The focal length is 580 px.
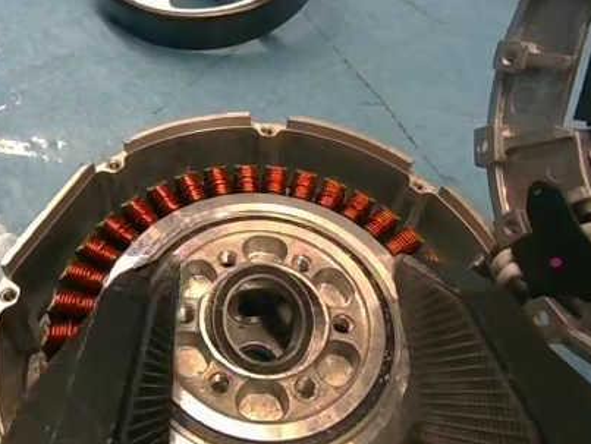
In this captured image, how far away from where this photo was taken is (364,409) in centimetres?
10.2

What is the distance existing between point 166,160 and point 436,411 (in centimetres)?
7.0

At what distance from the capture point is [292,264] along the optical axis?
4.53 inches

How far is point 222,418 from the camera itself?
0.096 meters

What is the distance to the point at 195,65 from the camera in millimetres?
182

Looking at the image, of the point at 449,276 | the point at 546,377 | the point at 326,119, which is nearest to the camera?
the point at 546,377

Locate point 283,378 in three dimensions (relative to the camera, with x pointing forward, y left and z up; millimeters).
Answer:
(101, 2, -27)

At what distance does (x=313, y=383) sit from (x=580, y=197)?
5.4cm

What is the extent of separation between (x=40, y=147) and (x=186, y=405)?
9.6 centimetres

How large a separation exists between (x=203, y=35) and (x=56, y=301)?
0.107m

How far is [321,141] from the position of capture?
128 mm

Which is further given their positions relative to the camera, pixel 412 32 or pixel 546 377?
pixel 412 32

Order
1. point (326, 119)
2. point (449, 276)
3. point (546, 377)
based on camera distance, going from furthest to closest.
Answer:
point (326, 119) → point (449, 276) → point (546, 377)

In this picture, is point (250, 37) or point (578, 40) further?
point (250, 37)

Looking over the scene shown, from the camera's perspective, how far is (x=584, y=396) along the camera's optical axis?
0.235 ft

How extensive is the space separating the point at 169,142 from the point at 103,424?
0.230 feet

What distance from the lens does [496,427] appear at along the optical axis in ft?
0.239

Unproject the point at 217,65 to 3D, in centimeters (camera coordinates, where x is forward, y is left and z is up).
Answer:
(18.4, 2.5, 5.0)

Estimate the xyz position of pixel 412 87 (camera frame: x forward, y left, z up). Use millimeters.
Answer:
(192, -37, 44)

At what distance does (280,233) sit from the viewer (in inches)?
4.62

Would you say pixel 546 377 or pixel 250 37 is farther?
pixel 250 37

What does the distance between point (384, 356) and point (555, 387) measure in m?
0.036

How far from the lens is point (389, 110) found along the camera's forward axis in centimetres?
18.5
